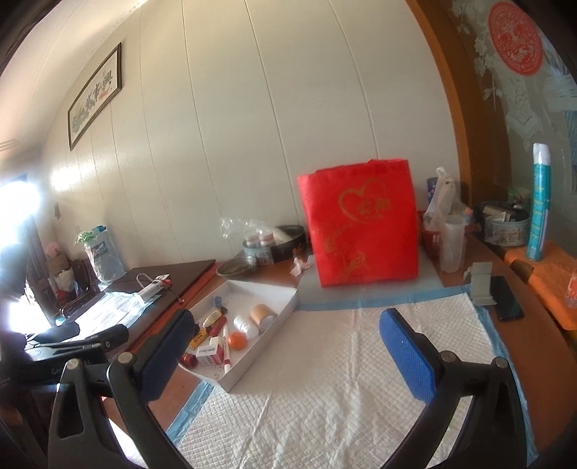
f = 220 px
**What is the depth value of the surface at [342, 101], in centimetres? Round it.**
76 cm.

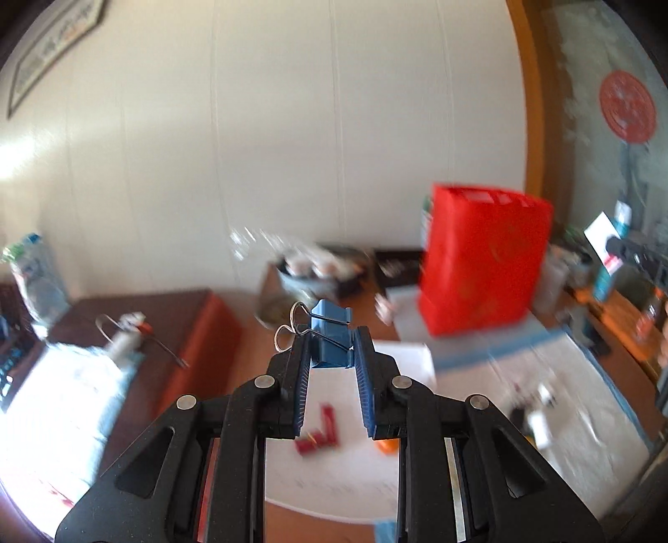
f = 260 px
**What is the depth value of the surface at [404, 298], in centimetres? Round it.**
64 cm.

